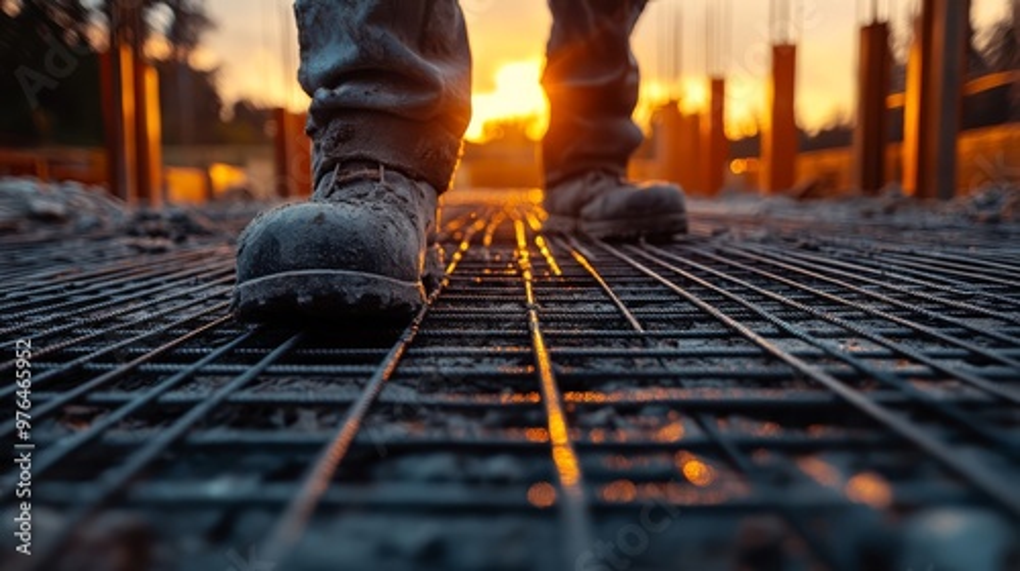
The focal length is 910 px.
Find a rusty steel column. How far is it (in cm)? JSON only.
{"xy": [872, 109], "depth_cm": 391.2}
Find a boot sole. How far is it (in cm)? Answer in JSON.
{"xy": [325, 296], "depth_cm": 65.3}
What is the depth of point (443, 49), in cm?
94.9
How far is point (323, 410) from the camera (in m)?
0.525
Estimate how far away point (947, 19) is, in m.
3.062
